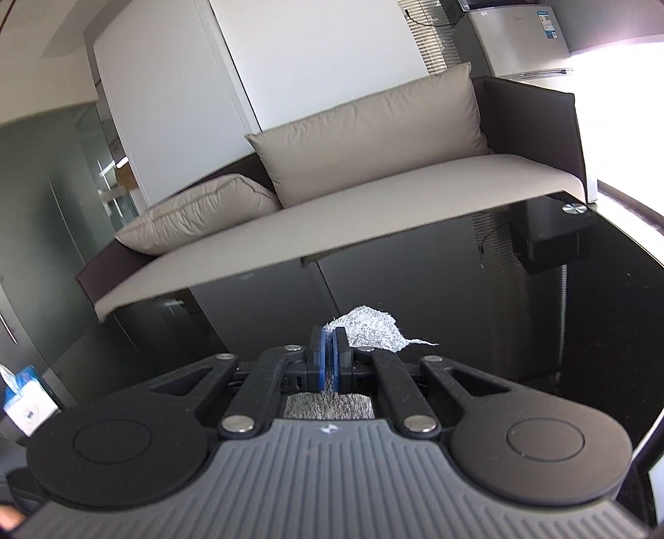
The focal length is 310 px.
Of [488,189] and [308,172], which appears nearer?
[488,189]

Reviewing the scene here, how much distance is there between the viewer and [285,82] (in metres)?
1.55

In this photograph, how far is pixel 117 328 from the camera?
0.64 meters

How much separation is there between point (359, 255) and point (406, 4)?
1.90 metres

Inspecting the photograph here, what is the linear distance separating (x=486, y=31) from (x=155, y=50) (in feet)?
6.57

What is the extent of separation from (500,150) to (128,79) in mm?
2413

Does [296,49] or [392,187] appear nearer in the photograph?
[392,187]

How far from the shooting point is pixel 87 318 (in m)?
2.51

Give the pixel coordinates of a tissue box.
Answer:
(25, 394)

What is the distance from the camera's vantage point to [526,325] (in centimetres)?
23.0

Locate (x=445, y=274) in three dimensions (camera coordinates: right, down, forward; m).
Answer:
(0.140, 0.013, 0.355)

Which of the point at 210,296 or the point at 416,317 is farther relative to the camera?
the point at 210,296

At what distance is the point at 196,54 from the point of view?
1461 mm

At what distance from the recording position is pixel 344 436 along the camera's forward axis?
0.06 metres

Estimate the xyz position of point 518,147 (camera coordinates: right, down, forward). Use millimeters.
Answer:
(728, -449, 966)

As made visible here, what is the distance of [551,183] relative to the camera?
2.033ft

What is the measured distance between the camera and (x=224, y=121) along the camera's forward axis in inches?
65.77

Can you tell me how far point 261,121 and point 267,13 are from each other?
0.70 meters
